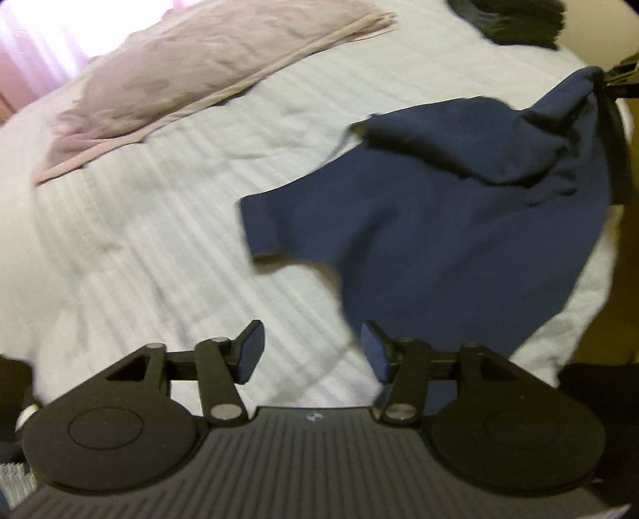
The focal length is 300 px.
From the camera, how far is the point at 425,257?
0.301 meters

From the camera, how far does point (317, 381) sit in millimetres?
268

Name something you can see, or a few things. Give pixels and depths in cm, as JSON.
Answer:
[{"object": "navy shirt", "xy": [459, 238], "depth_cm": 30.4}, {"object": "bed", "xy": [168, 224], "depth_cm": 33.9}]

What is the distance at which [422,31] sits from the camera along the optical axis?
55.6 centimetres

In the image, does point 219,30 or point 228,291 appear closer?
point 228,291

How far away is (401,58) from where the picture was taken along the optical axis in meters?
0.495

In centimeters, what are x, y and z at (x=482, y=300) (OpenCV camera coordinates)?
(17.0, 3.9, 27.5)

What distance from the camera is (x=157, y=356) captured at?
0.084 metres

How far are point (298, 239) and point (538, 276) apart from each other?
0.923ft

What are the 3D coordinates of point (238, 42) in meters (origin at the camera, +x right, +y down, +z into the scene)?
(-0.153, -0.418, 0.436)

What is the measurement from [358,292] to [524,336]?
187 millimetres

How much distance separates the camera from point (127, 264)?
12.41 inches

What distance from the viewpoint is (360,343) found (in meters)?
0.280

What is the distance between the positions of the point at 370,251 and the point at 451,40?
0.674 meters

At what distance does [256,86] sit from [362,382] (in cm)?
50.2

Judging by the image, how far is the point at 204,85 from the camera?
41.6cm

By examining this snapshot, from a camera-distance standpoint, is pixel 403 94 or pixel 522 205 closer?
pixel 522 205

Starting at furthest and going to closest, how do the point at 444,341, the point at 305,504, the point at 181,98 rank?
the point at 181,98 → the point at 444,341 → the point at 305,504
